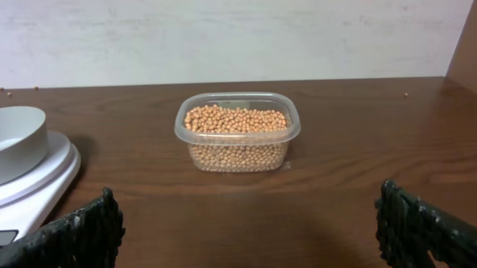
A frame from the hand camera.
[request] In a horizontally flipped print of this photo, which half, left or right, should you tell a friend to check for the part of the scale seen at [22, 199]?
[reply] right
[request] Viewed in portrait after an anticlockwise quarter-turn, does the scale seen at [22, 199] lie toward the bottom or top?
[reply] bottom
